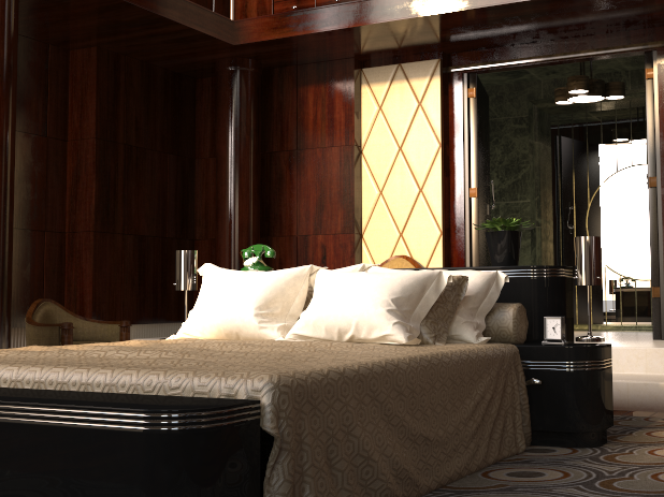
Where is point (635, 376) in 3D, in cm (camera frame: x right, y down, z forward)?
(153, 64, 476)

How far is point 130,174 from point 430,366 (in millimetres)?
4275

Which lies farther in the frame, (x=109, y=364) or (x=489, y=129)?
(x=489, y=129)

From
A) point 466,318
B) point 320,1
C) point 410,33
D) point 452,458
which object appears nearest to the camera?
point 452,458

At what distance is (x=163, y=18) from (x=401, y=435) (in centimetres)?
386

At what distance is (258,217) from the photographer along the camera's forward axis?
21.7 ft

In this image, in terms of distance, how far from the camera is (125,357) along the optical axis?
2572mm

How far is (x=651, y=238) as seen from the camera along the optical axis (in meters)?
5.78

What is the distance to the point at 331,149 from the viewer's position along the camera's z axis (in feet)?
21.6

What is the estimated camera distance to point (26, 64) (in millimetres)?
6074

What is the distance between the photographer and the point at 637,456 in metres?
3.15

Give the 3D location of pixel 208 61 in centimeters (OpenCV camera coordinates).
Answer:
(-86, -131, 669)

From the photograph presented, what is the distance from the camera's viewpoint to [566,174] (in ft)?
25.6

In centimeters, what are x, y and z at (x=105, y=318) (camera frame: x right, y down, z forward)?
(-147, 45, 630)

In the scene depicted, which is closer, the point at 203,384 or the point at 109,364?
the point at 203,384

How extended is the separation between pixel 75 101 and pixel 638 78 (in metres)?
4.17

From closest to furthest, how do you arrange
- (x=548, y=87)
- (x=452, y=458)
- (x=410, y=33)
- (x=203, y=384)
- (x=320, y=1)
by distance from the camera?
(x=203, y=384), (x=452, y=458), (x=410, y=33), (x=320, y=1), (x=548, y=87)

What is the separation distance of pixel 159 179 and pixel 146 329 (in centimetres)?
105

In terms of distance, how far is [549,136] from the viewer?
7.89m

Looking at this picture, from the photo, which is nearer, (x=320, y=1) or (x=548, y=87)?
(x=320, y=1)

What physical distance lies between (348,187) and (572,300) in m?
2.91

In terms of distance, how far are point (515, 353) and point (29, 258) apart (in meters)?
3.75

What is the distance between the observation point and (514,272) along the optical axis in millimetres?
3706
